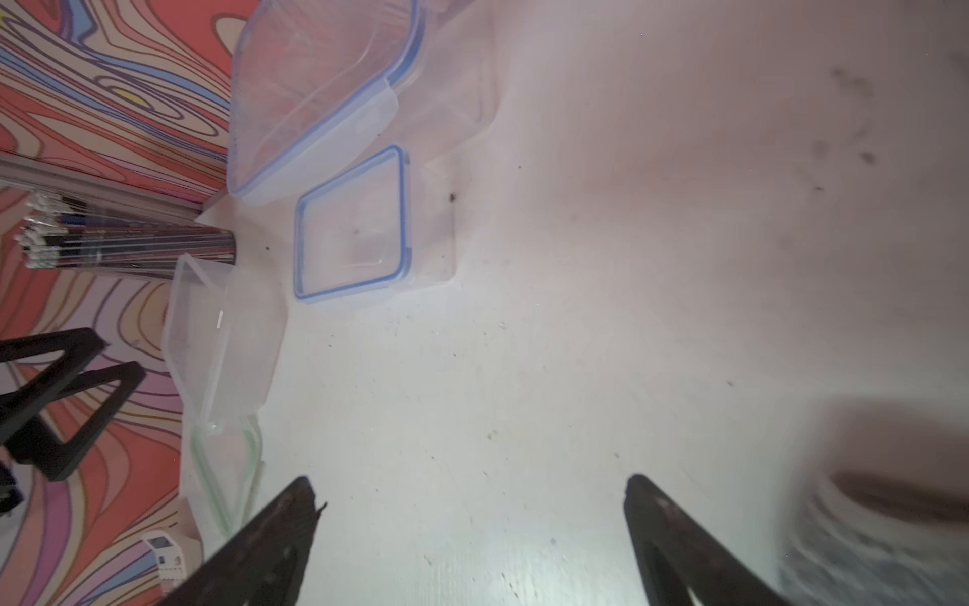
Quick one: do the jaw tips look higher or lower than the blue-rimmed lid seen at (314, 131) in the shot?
Lower.
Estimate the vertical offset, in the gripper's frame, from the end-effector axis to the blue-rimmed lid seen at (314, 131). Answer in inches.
Up: 3 in.
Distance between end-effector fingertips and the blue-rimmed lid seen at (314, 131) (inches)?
Approximately 9 in.
